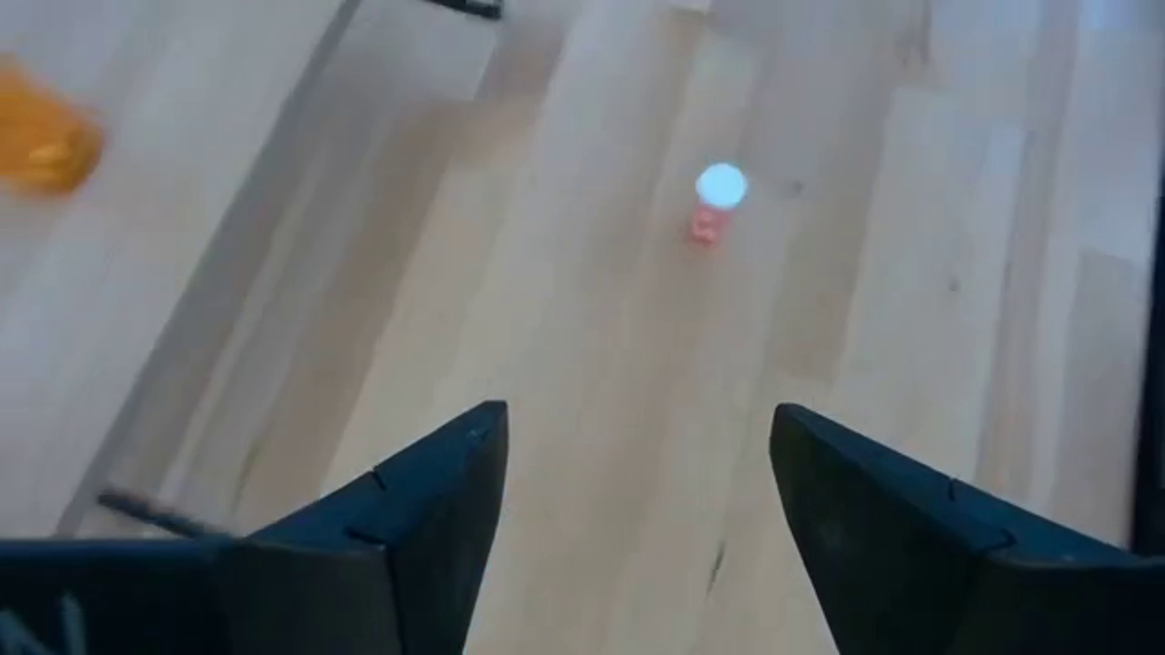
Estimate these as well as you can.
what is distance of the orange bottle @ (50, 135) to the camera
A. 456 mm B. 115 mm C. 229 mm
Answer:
C.
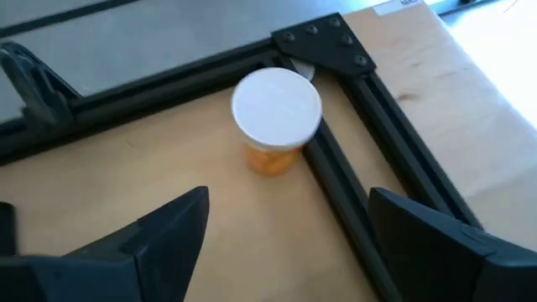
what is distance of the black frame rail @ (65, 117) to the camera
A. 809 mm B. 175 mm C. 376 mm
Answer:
B.
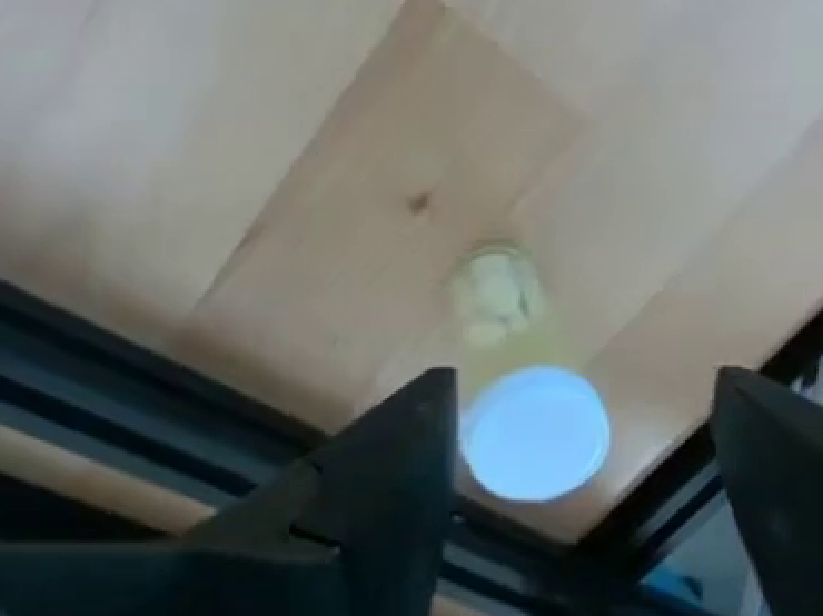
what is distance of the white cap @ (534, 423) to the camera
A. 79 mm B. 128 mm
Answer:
B.
